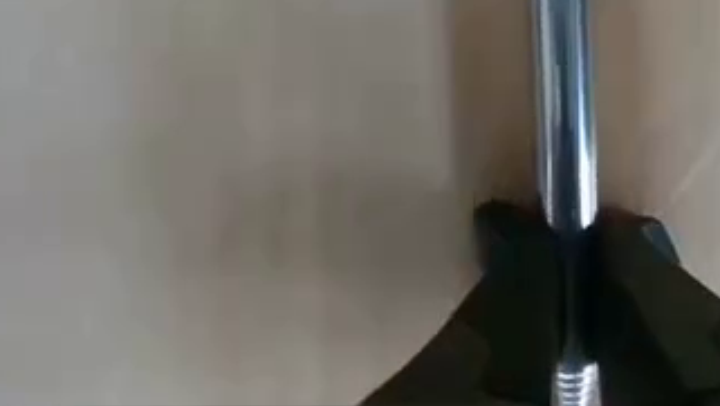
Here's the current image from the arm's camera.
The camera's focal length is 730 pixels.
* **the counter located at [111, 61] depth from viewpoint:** 7.3 cm
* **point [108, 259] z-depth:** 7.9 cm
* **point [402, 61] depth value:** 7.2 cm
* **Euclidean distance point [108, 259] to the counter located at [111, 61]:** 2.0 cm
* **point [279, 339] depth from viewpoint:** 8.2 cm
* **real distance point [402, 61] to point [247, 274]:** 2.7 cm
